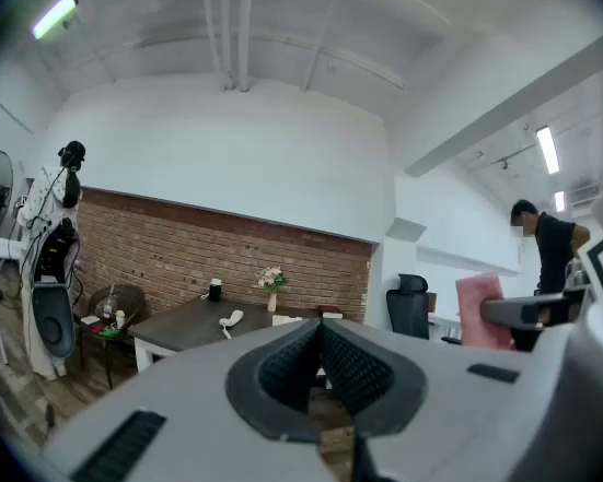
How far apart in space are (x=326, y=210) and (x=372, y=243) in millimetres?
558

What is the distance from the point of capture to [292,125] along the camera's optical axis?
140.3cm

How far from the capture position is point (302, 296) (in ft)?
4.44

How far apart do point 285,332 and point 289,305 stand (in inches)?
52.06

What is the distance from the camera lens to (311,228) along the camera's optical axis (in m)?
1.33

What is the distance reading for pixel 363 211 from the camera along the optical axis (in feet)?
4.67

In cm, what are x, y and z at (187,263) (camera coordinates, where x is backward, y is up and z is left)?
(-120.9, -18.9, 92.2)

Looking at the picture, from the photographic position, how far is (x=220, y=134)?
4.108 ft

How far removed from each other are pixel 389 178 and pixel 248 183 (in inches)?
50.74

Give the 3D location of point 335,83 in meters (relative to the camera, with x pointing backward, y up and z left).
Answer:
(-1.407, 1.807, -0.345)

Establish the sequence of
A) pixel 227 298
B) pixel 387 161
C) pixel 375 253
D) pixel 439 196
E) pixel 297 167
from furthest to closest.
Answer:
pixel 439 196, pixel 387 161, pixel 375 253, pixel 297 167, pixel 227 298

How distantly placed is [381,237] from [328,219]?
1.762 ft

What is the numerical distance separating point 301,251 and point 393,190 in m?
0.99

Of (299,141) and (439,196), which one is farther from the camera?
(439,196)

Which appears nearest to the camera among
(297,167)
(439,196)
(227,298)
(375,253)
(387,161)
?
(227,298)

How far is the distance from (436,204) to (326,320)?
7.670 ft

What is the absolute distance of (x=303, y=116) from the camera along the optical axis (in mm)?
1444

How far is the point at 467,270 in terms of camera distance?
179.0 cm

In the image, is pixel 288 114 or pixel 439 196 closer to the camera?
pixel 288 114

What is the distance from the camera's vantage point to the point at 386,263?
133.2 cm

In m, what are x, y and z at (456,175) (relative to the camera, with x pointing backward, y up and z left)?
(-1.908, 1.079, -2.529)

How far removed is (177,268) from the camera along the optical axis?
3.894ft

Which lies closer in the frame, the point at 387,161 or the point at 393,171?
the point at 393,171
